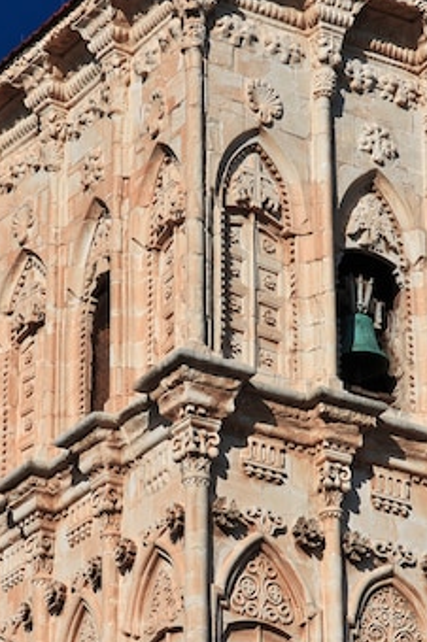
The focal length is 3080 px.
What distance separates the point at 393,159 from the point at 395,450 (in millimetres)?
3745

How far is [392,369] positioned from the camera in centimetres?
3518

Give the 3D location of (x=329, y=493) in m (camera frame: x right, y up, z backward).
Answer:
(1.26, -1.87, -33.32)

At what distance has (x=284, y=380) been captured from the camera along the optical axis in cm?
3390

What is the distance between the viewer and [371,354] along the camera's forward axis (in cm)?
3456

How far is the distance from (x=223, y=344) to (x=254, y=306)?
706mm

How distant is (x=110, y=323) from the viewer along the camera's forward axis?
3519 centimetres

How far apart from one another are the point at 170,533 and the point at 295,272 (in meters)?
3.74

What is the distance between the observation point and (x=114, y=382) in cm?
3453

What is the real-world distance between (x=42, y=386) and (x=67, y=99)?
11.9 feet

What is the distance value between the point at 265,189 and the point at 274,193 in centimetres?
17

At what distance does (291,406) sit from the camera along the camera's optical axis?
33.5m

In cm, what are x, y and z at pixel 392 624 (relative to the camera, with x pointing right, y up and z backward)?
(194, -330, -3352)

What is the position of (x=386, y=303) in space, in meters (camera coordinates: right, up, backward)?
(2.00, 0.21, -35.62)

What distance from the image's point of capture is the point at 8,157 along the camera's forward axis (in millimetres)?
38540

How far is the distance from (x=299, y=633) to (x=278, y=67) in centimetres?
679

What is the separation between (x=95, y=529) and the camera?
112ft

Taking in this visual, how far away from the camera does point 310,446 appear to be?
33606 millimetres
